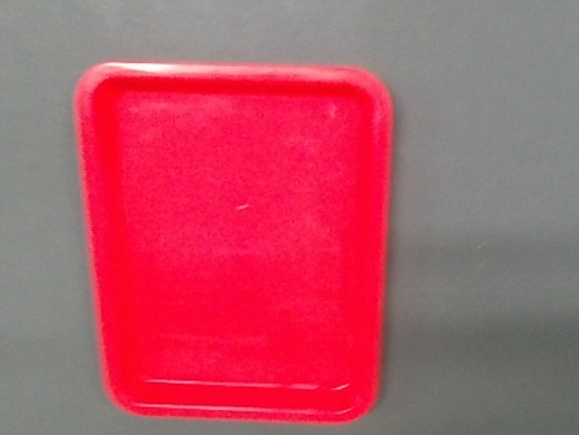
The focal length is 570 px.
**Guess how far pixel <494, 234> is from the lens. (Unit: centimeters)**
51.6 cm or so.

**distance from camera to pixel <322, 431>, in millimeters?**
That's 576 mm.

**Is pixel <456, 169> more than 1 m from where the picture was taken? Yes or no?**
no

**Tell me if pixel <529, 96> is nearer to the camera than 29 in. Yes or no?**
yes

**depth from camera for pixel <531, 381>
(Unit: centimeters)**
Approximately 54.2 cm.

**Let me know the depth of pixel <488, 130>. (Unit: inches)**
I'd estimate 19.6 in.

